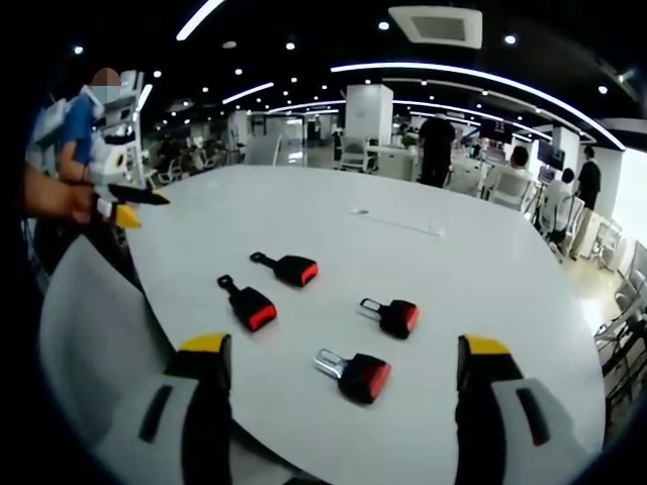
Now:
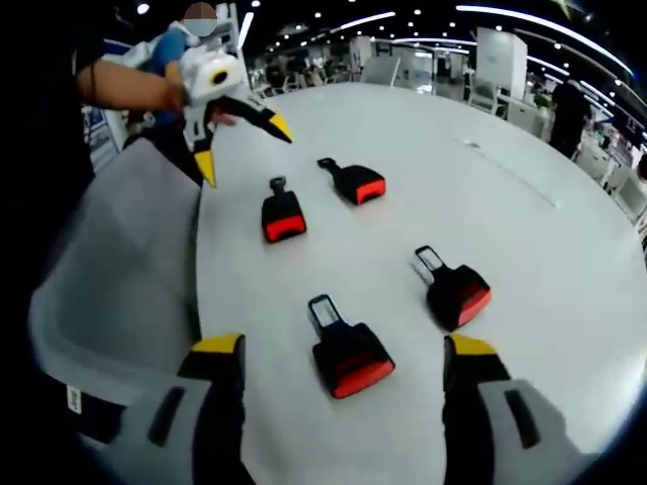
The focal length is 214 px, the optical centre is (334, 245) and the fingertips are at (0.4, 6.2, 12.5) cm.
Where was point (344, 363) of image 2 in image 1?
[362, 379]
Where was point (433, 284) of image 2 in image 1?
[381, 319]
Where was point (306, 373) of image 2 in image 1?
[338, 400]
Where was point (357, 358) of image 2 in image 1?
[367, 372]
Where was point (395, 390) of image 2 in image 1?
[397, 383]
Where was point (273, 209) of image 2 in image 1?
[246, 305]
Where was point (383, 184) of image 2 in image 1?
[316, 266]
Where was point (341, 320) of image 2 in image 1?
[341, 359]
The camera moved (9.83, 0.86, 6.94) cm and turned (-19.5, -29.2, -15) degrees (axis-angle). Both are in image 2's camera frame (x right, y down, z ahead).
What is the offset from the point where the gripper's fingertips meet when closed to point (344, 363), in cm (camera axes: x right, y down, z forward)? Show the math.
Same point in image 1: (362, 379)
Lens distortion: large, but it has little effect on this depth
With the camera's turn undone = (362, 379) rotated by (19.5, 29.2, 15) degrees = (446, 322)
Shift in x = 446 - 344 = 102 px
Pixels from centre = 446 - 334 = 112 px
Depth = (focal length * move right - pixels from centre * move ahead) / shift = (214 * 9.83 - 112 * 6.94) / 102 = (2103.62 - 777.28) / 102 = 1326.34 / 102 = 13.0 cm
Right of the camera: about 0.7 cm
Down from the camera: about 8.0 cm
From the fingertips = (right, down, depth) - fingertips = (0.7, 8.0, 13.0) - (0.4, 6.2, 12.5) = (0.3, 1.8, 0.5) cm
Between the fingers? maybe
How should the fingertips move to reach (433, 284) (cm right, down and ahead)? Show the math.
Same point in image 1: (381, 319)
Lens distortion: too large to triangulate
Depth: about 17.2 cm
Right of the camera: about 8.7 cm
Down from the camera: about 3.4 cm
From the fingertips = (right, down, depth) - fingertips = (8.7, 3.4, 17.2) - (0.4, 6.2, 12.5) = (8.3, -2.8, 4.7) cm
Between the fingers? no
